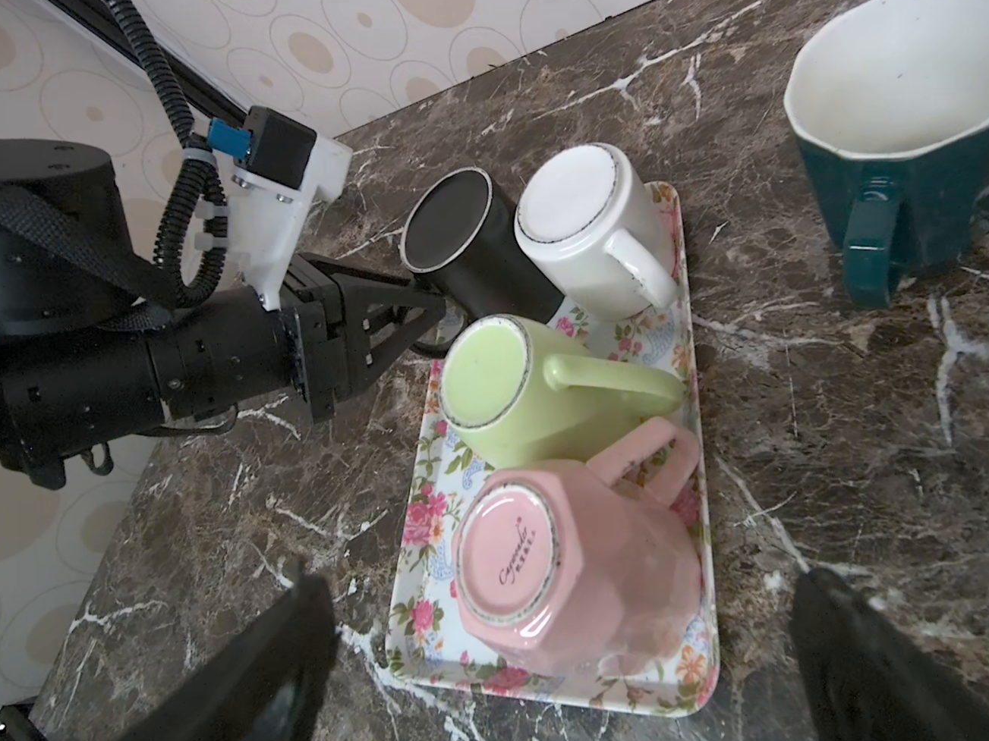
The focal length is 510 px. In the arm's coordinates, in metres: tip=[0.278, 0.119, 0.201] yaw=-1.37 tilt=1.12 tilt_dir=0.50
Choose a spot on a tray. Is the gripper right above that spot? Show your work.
Tray: at (433, 655)
Spot straight below the gripper: (780, 637)
Gap right in the picture: about -0.206 m
Gap up in the picture: about -0.008 m
Picture right, in the arm's axes = (cos(yaw), sin(yaw)) = (cos(-1.37), sin(-1.37)) = (0.199, -0.980)
Picture up, in the arm's axes = (-sin(yaw), cos(yaw)) = (0.980, 0.199)
Move = gap right * picture right + gap up * picture up = -0.206 * (0.199, -0.980) + (-0.008) * (0.980, 0.199) = (-0.049, 0.200) m
Goal = tip + move = (0.278, 0.119) + (-0.049, 0.200) = (0.229, 0.319) m
Distance to move = sqrt((-0.049)^2 + 0.200^2) = 0.206 m
Lined up (within 0.02 m)? 0.206 >= 0.02, so no
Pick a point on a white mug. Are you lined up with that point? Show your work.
White mug: at (590, 231)
Spot straight below the gripper: (780, 637)
Gap right in the picture: about -0.047 m
Gap up in the picture: about 0.181 m
Picture right, in the arm's axes = (cos(yaw), sin(yaw)) = (cos(-1.37), sin(-1.37)) = (0.199, -0.980)
Picture up, in the arm's axes = (-sin(yaw), cos(yaw)) = (0.980, 0.199)
Move = gap right * picture right + gap up * picture up = -0.047 * (0.199, -0.980) + 0.181 * (0.980, 0.199) = (0.168, 0.082) m
Goal = tip + move = (0.278, 0.119) + (0.168, 0.082) = (0.446, 0.201) m
Distance to move = sqrt(0.168^2 + 0.082^2) = 0.187 m
Lined up (within 0.02 m)? 0.187 >= 0.02, so no
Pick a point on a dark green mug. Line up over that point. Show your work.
Dark green mug: at (914, 76)
Spot straight below the gripper: (780, 637)
Gap right in the picture: about 0.118 m
Gap up in the picture: about 0.206 m
Picture right, in the arm's axes = (cos(yaw), sin(yaw)) = (cos(-1.37), sin(-1.37)) = (0.199, -0.980)
Picture up, in the arm's axes = (-sin(yaw), cos(yaw)) = (0.980, 0.199)
Move = gap right * picture right + gap up * picture up = 0.118 * (0.199, -0.980) + 0.206 * (0.980, 0.199) = (0.225, -0.075) m
Goal = tip + move = (0.278, 0.119) + (0.225, -0.075) = (0.503, 0.044) m
Distance to move = sqrt(0.225^2 + (-0.075)^2) = 0.237 m
Lined up already (within 0.02 m)? 0.237 >= 0.02, so no
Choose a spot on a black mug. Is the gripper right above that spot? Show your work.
Black mug: at (458, 241)
Spot straight below the gripper: (780, 637)
Gap right in the picture: about -0.130 m
Gap up in the picture: about 0.196 m
Picture right, in the arm's axes = (cos(yaw), sin(yaw)) = (cos(-1.37), sin(-1.37)) = (0.199, -0.980)
Picture up, in the arm's axes = (-sin(yaw), cos(yaw)) = (0.980, 0.199)
Move = gap right * picture right + gap up * picture up = -0.130 * (0.199, -0.980) + 0.196 * (0.980, 0.199) = (0.166, 0.166) m
Goal = tip + move = (0.278, 0.119) + (0.166, 0.166) = (0.444, 0.285) m
Distance to move = sqrt(0.166^2 + 0.166^2) = 0.235 m
Lined up (within 0.02 m)? 0.235 >= 0.02, so no
